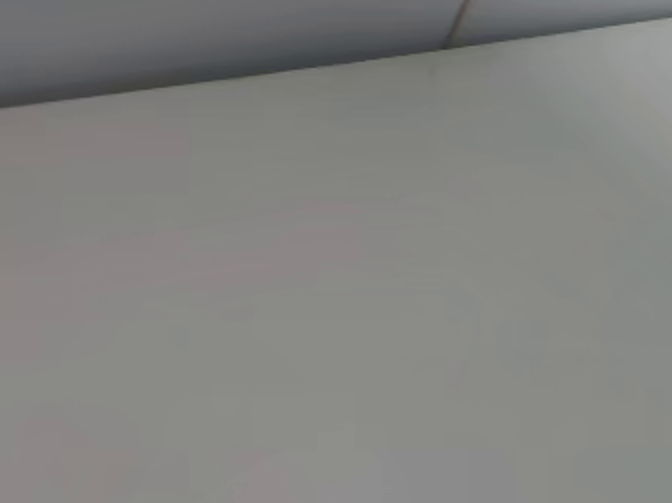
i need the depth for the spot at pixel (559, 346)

Around 14 in.

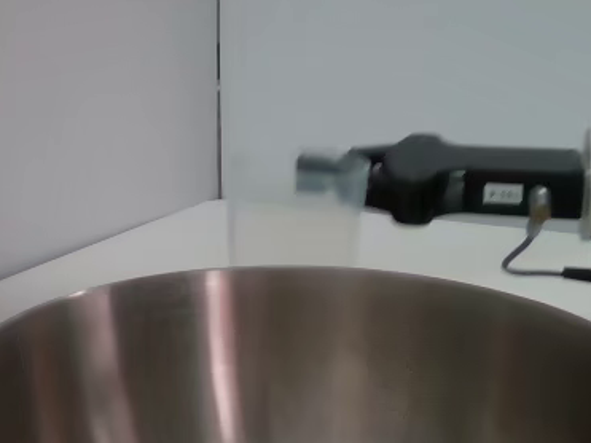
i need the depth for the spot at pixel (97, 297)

Around 15 in.

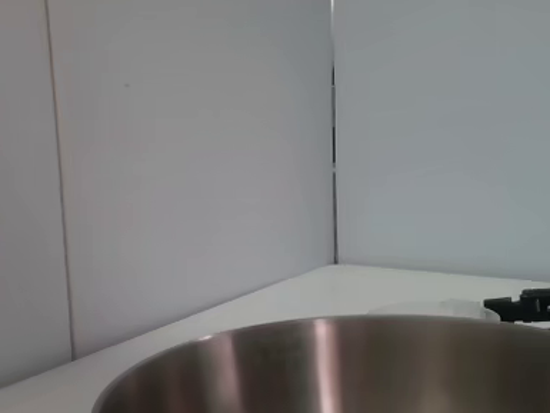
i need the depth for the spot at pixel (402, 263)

Around 38 in.

